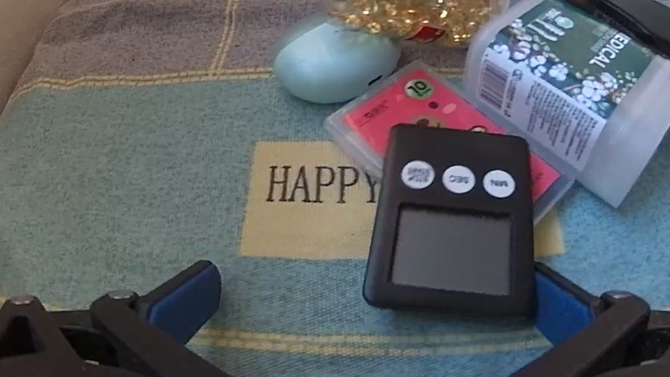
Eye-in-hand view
Prompt: Is the black digital timer nearer the camera than the pink card case at x=407, y=105, or is it the reverse?
Response: the black digital timer

Prompt: Who is nearer to the camera, the pale green case at x=336, y=61 or the MEDICAL cotton swab box?
Response: the MEDICAL cotton swab box

Prompt: Tell me the distance from the viewpoint to the black case at x=647, y=20.
Response: roughly 0.171 m

Prompt: i wonder if the black digital timer is wider than 0.03 m
Response: yes

